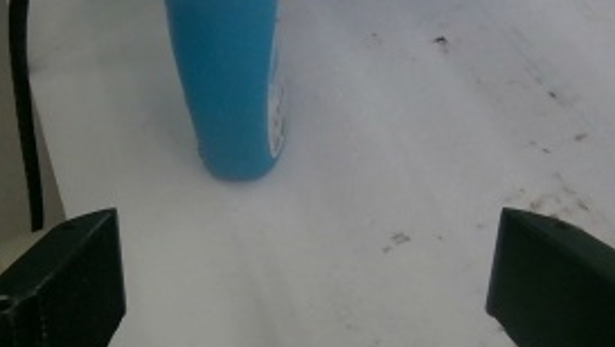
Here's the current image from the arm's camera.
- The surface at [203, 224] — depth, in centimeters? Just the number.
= 26.5
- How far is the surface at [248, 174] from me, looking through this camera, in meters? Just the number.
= 0.268
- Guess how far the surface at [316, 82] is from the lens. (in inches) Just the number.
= 12.4
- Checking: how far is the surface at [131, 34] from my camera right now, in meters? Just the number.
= 0.334
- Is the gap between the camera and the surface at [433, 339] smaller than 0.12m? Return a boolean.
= False
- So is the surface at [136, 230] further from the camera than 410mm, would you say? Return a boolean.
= False
